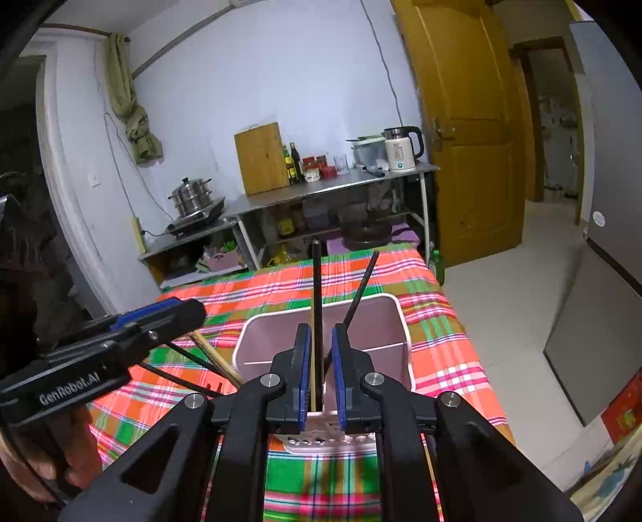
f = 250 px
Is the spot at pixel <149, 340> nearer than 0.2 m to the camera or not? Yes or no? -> Yes
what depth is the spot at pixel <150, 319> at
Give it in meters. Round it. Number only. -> 0.1
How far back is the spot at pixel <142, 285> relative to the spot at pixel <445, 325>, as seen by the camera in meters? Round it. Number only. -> 0.9
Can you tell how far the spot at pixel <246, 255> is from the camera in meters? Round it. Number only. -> 1.3
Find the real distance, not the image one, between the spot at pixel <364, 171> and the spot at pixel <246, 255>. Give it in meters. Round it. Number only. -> 0.8
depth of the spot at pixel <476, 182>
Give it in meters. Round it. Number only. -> 1.2
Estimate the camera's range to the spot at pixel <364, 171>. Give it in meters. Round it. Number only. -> 1.3
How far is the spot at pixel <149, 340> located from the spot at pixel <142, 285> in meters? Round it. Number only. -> 1.5
